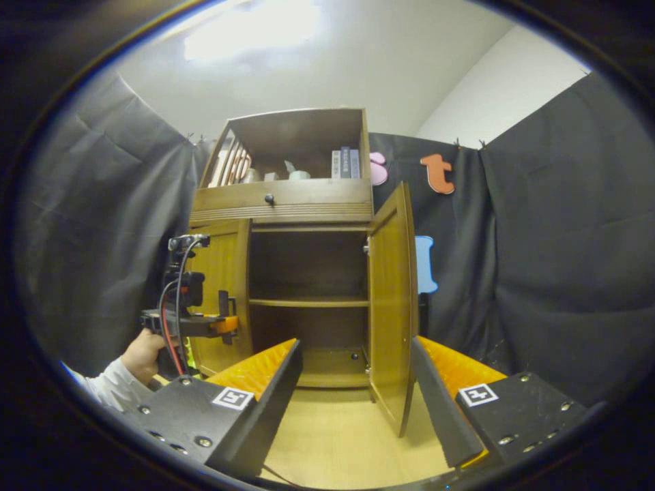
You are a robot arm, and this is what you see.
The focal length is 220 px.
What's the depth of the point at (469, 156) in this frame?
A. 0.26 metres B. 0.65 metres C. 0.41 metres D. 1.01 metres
D
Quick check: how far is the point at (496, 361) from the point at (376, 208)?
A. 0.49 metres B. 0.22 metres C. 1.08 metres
C
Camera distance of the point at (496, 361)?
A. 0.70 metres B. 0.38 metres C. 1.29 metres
A
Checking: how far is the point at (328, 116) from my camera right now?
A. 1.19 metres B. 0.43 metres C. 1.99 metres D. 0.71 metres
D
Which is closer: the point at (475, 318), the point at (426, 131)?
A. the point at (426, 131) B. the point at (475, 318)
B
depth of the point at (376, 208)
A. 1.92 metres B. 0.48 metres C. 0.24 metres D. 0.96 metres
D
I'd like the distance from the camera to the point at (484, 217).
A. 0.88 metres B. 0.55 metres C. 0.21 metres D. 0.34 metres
A
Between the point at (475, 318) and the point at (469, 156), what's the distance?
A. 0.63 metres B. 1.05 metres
B
